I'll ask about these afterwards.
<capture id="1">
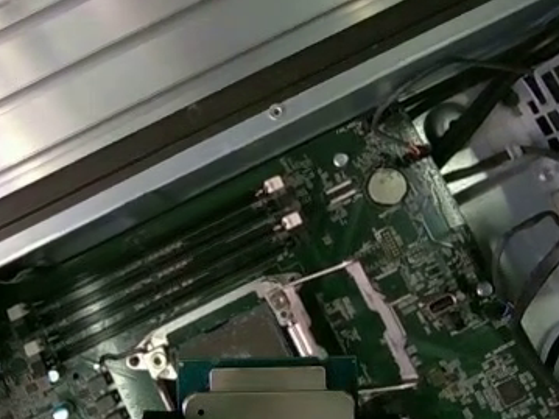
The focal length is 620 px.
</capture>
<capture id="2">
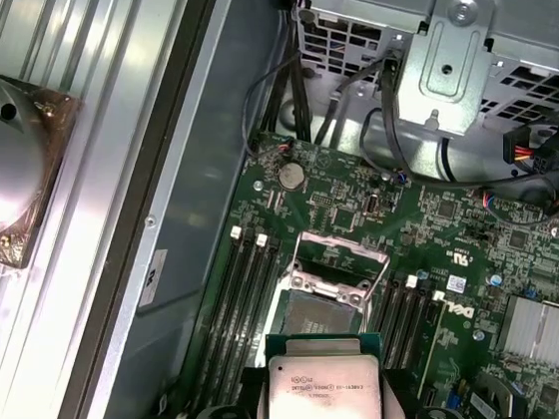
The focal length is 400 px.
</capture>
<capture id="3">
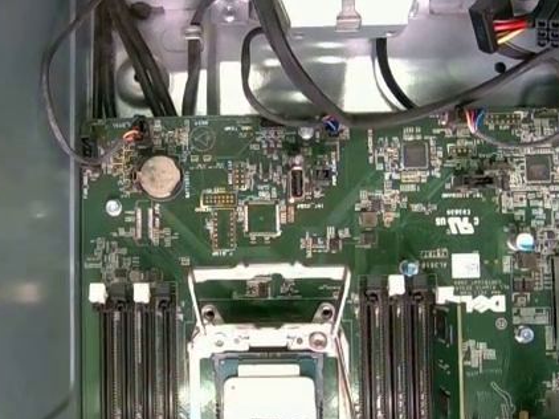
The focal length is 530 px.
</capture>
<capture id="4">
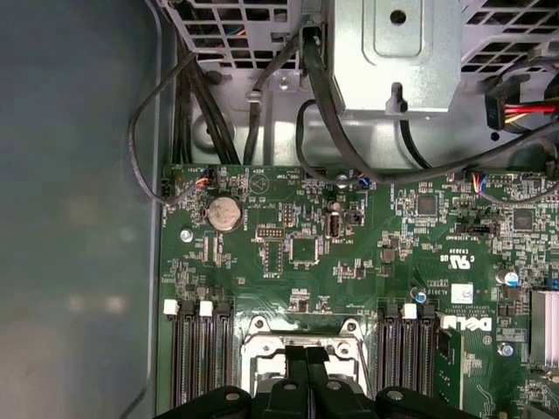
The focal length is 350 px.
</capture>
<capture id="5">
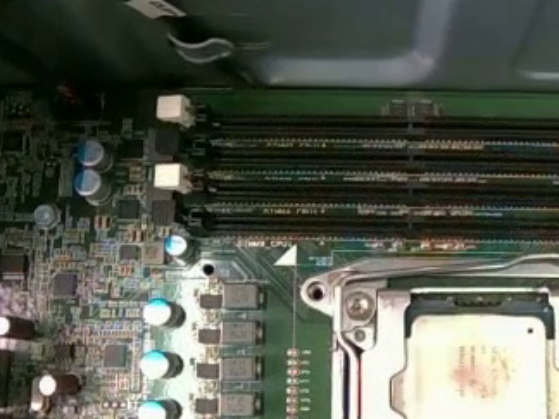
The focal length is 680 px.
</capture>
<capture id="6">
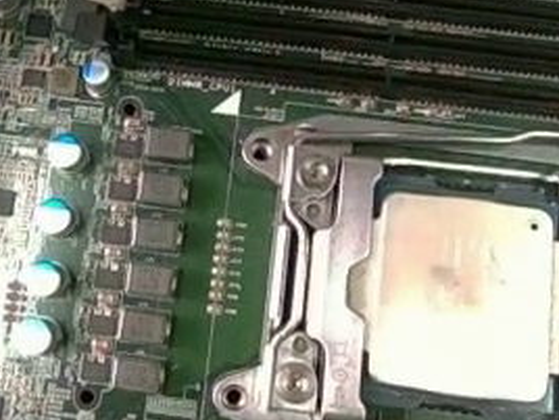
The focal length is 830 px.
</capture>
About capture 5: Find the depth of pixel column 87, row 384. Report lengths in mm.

204mm

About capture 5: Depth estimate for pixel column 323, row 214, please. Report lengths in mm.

204mm

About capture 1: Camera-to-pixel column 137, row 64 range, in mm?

359mm

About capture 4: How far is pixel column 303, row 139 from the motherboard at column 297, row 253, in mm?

75mm

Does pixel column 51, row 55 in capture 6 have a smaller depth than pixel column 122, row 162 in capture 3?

yes

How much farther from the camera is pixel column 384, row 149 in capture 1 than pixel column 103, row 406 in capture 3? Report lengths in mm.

98mm

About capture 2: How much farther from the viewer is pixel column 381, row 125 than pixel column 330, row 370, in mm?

180mm

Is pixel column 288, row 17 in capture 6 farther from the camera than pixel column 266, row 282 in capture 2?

no

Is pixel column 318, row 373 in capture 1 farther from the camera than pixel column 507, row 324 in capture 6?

no

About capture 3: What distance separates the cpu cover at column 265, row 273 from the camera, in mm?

252mm

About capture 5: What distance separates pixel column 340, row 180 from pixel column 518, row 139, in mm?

55mm

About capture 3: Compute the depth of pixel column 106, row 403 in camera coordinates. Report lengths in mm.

242mm

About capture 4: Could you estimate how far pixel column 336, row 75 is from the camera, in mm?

130mm

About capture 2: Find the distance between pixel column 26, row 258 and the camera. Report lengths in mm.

353mm

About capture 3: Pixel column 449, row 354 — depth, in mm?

229mm

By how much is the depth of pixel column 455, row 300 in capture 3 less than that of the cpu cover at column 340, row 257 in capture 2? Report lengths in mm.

52mm

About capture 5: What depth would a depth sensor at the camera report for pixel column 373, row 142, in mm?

209mm

